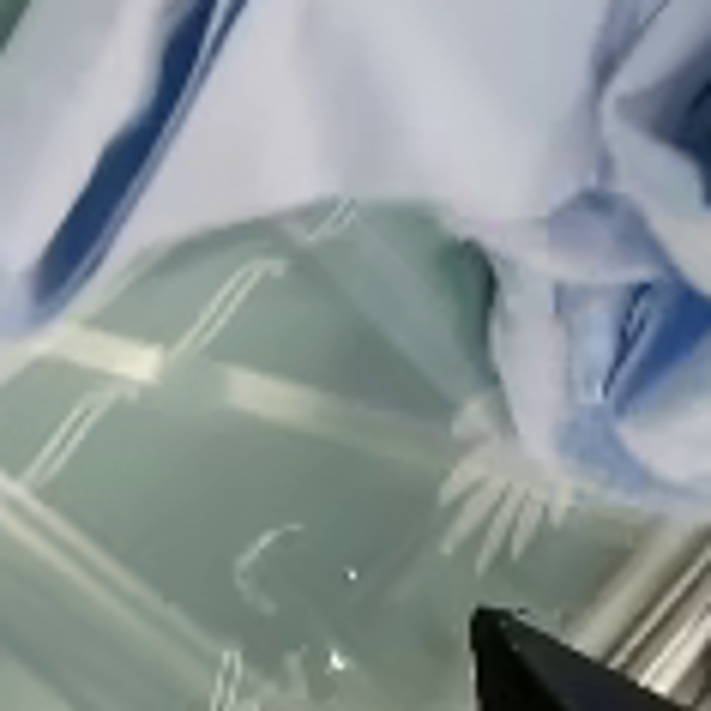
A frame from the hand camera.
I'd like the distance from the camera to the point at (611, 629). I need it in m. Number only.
0.522

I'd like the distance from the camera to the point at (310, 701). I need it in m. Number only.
0.350

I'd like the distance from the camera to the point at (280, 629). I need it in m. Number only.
0.321

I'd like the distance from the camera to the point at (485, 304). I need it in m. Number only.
0.326

